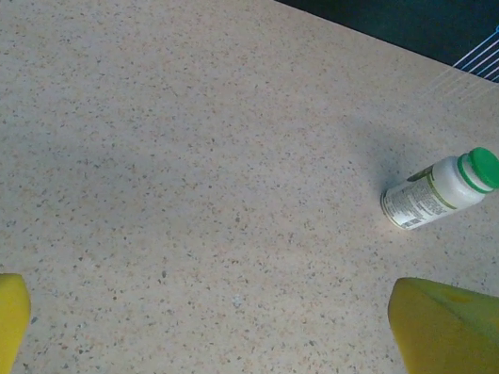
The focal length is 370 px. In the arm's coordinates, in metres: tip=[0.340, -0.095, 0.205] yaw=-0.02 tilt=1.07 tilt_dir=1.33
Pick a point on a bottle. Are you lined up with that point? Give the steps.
Bottle: pixel (457, 183)
Going straight down, the gripper lands at: (101, 350)
Offset right in the picture ≈ 0.284 m
Offset up in the picture ≈ 0.141 m
Picture right, in the arm's axes = (cos(yaw), sin(yaw)) = (cos(-0.02), sin(-0.02)) = (1.000, -0.020)
Picture up, in the arm's axes = (-sin(yaw), cos(yaw)) = (0.020, 1.000)
Move = offset right × picture right + offset up × picture up = 0.284 × (1.000, -0.020) + 0.141 × (0.020, 1.000) = (0.287, 0.135) m
Goal = tip + move = (0.340, -0.095) + (0.287, 0.135) = (0.627, 0.040) m
Distance to move = √(0.287² + 0.135²) = 0.317 m
Lined up (within 0.02 m)? 0.317 ≥ 0.02, so no
